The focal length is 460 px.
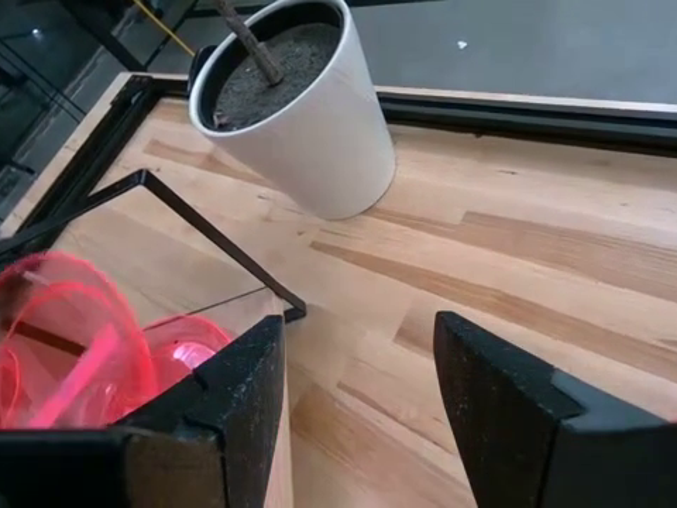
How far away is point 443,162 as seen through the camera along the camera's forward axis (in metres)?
0.38

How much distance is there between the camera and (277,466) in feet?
0.89

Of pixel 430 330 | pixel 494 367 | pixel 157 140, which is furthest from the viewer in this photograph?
pixel 157 140

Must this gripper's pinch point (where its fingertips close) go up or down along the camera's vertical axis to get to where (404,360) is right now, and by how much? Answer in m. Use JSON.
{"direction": "down", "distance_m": 0.054}

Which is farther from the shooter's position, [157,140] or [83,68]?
[83,68]

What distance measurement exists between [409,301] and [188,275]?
236mm

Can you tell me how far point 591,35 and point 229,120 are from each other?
1604mm

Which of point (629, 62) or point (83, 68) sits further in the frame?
point (83, 68)

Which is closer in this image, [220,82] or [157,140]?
[220,82]

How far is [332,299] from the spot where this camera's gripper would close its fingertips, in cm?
25.6

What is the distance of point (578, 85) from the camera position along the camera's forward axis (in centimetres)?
144.3

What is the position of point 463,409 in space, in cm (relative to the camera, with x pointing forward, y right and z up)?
(8.9, 2.4, -3.0)

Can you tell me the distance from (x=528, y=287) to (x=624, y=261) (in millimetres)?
56

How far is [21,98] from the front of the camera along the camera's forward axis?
10.408 feet

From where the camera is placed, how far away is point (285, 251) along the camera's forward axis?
41.1 centimetres

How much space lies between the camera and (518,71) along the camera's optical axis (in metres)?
1.57

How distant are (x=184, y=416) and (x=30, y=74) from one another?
12.985ft

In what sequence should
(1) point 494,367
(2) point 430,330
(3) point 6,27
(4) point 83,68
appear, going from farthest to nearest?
(4) point 83,68 > (3) point 6,27 > (2) point 430,330 > (1) point 494,367

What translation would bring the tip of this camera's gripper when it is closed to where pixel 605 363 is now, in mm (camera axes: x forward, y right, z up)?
(153, 145, -43)

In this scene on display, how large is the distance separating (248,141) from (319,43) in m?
0.10

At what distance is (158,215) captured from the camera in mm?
528

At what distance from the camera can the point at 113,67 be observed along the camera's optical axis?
312.2 cm

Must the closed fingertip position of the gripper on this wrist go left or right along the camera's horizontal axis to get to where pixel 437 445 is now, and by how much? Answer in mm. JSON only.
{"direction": "right", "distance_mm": 55}

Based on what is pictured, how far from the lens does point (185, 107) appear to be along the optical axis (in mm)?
625

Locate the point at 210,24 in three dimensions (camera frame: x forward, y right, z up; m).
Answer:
(2.928, -0.834, 1.494)

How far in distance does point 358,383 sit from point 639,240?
0.654 feet

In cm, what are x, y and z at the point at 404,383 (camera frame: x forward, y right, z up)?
(30.7, 4.3, -8.6)
